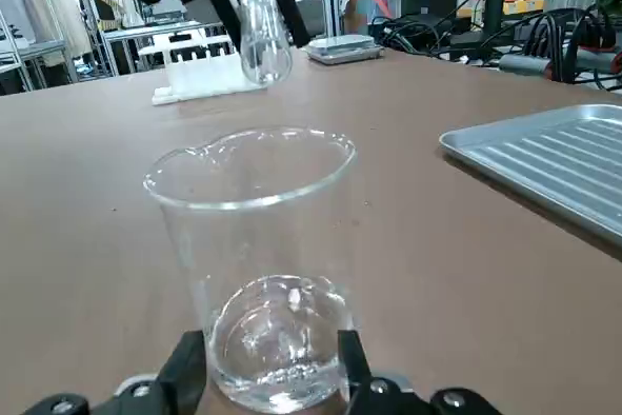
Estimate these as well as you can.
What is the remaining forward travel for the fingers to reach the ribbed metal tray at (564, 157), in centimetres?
19.4 cm
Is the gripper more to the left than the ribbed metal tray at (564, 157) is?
yes
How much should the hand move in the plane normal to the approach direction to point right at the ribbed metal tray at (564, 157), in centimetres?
right: 23.3 cm, up: 6.9 cm
